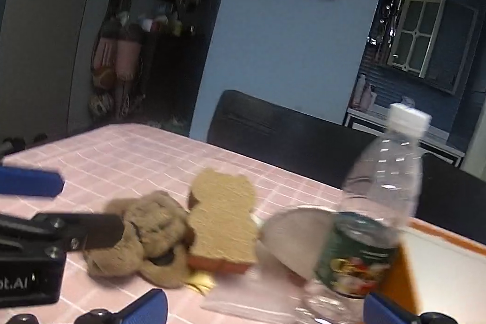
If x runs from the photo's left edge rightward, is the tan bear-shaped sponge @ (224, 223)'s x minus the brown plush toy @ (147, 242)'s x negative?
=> no
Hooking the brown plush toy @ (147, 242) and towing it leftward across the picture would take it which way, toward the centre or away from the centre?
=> away from the centre
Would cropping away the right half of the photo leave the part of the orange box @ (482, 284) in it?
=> no
